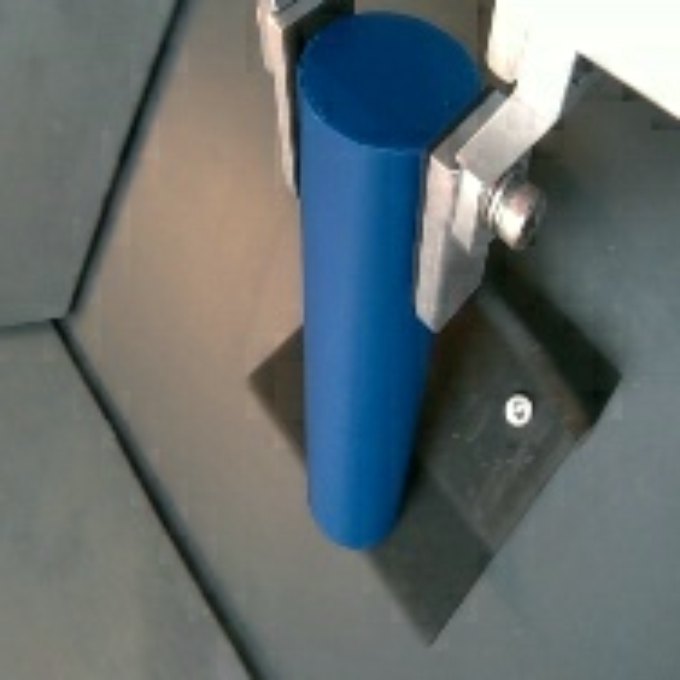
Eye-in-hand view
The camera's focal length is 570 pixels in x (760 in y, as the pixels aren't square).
**Question:** The spot at (197,139): how much farther than the spot at (486,475), in m?
**Answer:** 0.08 m.

**Question:** Range to the spot at (468,236), in m?
**Answer:** 0.11 m.

**Question:** How far is the spot at (638,406) from where the picture was taken, in m?
**Answer:** 0.21 m.

**Question:** Identify the one closer to the camera: the spot at (547,627) or the spot at (298,500).
**Answer:** The spot at (547,627).

**Question:** Tell me the distance between the camera and the spot at (385,472). Measure in m.
**Answer:** 0.20 m.

